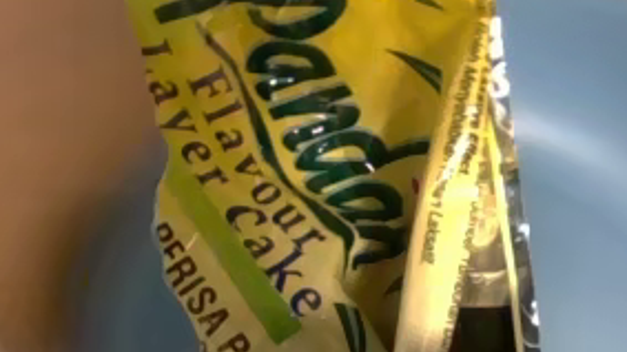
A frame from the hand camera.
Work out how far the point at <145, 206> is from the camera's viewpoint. 9.3in
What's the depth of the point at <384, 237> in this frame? 3.3in
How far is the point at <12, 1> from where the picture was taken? 10.6in
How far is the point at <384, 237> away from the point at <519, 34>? 5.0in
